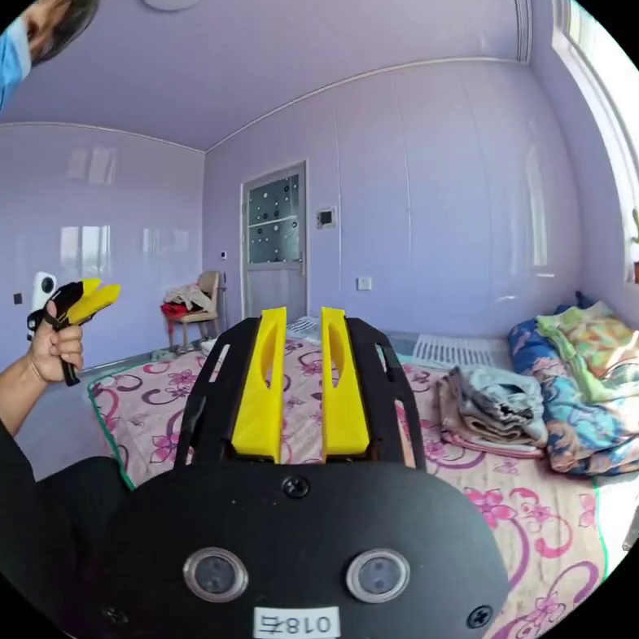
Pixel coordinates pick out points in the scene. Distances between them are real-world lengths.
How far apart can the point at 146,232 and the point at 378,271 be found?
2670 millimetres

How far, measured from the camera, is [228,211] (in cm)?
247.4

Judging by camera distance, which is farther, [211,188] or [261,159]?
[211,188]

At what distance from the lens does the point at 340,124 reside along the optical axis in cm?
161.8

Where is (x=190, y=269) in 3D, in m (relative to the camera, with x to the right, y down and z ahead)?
(-1.744, -0.679, 2.773)

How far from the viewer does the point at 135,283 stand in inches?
85.07

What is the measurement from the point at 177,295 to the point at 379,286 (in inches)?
89.53

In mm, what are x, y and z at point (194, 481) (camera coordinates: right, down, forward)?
(-30, 40, 43)

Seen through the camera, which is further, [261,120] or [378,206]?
[261,120]

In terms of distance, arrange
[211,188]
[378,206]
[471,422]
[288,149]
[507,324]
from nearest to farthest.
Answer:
[471,422] < [507,324] < [378,206] < [288,149] < [211,188]

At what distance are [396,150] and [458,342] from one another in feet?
4.933

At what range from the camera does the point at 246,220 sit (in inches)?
93.99

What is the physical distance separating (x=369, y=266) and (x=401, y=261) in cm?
26.4

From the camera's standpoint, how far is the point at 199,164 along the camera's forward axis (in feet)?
8.296

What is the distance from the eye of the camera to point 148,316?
92.25 inches

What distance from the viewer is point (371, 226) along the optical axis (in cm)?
171.2

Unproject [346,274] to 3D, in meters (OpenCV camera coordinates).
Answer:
(0.226, -0.372, 1.896)

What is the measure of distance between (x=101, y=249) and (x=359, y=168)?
2.792m

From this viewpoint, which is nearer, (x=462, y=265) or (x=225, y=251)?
(x=462, y=265)

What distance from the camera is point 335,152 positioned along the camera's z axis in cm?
170.9

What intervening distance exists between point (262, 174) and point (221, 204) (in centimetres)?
74.9

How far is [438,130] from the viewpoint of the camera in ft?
4.133

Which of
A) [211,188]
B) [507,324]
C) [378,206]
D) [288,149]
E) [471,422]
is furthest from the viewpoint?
[211,188]
